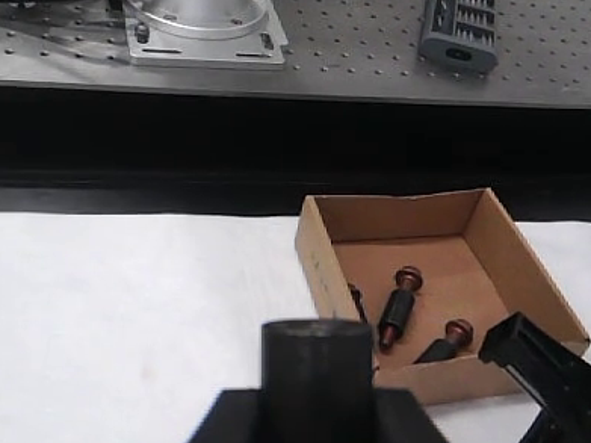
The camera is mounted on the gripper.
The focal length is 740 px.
Okay, the black sleeve at pixel (315,366) versus the spot at (154,415): which one's closer to the camera? the black sleeve at pixel (315,366)
Depth of the spot at (112,425) from the viewer? 415 mm
How far does the spot at (464,200) lie from the point of view of this shot? 553 mm
